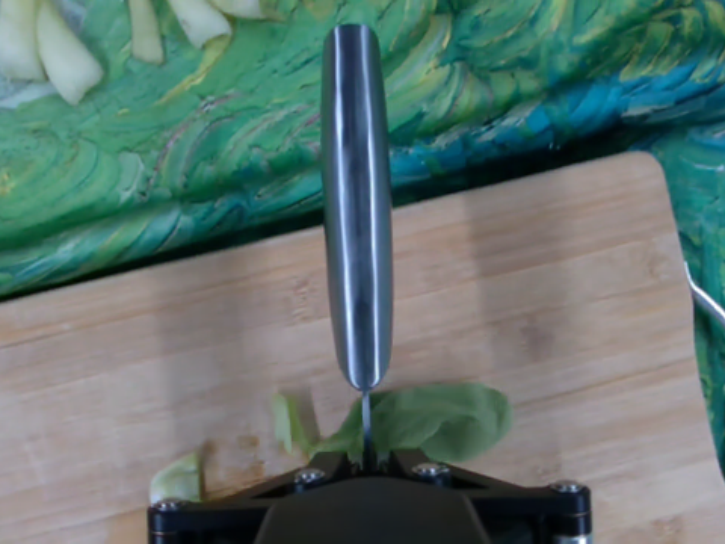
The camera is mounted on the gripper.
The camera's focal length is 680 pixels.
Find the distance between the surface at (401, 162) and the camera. 28.1 centimeters
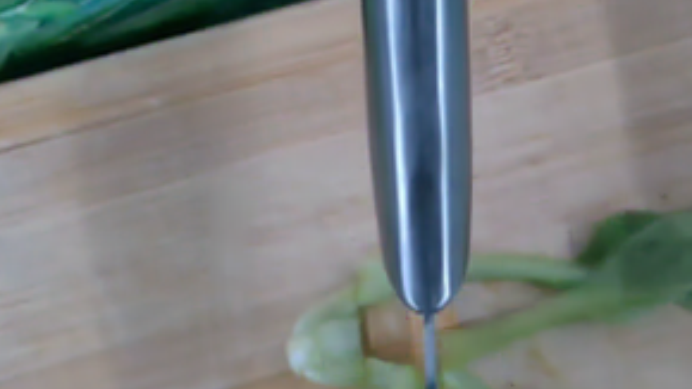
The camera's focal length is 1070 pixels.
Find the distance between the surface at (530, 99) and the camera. 29.2 centimeters
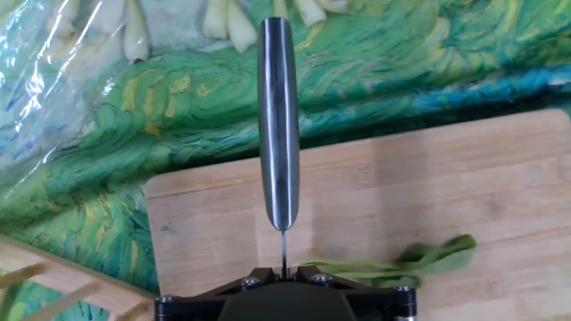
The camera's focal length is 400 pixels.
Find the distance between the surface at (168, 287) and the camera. 30.9 centimeters
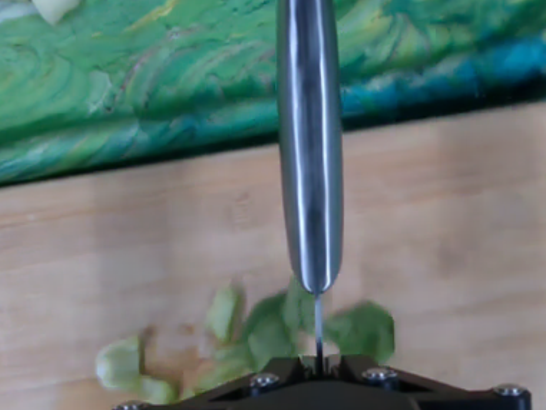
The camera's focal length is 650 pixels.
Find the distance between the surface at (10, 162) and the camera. 30.7 centimeters
